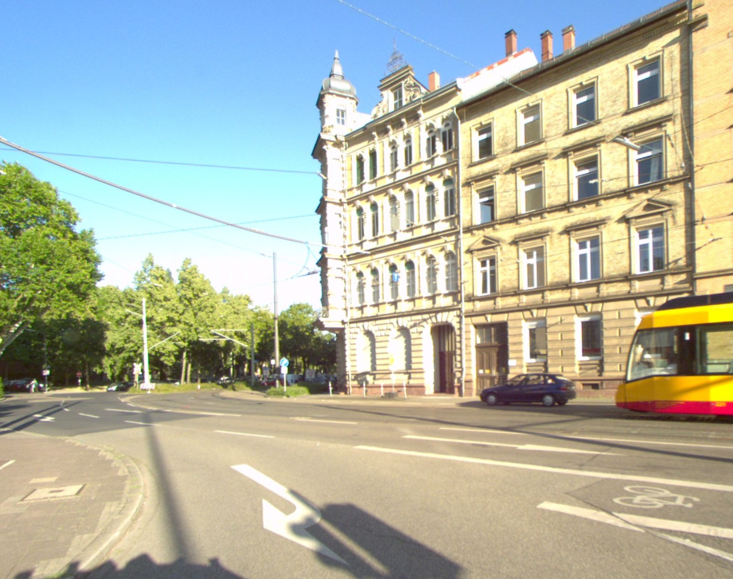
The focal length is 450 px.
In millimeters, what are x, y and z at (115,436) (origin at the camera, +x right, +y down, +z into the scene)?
(-7338, 4436, 13896)

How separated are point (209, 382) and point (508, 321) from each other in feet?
184

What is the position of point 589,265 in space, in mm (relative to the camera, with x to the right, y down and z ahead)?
(10339, -1174, 20051)

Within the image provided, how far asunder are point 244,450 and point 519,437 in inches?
246

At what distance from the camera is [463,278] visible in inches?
966

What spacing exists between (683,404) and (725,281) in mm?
8815

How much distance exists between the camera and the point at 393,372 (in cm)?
2708

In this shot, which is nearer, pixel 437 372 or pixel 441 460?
pixel 441 460

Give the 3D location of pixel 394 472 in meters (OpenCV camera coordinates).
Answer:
(0.46, 2.96, 6.90)

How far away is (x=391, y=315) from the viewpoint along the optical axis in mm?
27671

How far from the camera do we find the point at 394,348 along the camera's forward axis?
25.7 m

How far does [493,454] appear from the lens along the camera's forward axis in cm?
772

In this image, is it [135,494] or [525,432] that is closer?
[135,494]

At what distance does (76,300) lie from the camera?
5241 centimetres

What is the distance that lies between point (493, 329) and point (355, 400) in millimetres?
9328

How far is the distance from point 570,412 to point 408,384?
12.6 metres

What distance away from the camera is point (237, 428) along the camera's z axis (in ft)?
46.5

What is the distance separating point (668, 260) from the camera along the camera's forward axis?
1760 centimetres

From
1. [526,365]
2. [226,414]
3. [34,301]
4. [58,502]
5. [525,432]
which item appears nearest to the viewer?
[58,502]

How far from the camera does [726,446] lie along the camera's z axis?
7.38m

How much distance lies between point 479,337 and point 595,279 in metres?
6.73

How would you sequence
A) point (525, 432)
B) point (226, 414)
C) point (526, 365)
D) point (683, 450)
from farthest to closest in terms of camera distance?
point (526, 365) → point (226, 414) → point (525, 432) → point (683, 450)

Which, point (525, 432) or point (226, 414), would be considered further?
point (226, 414)
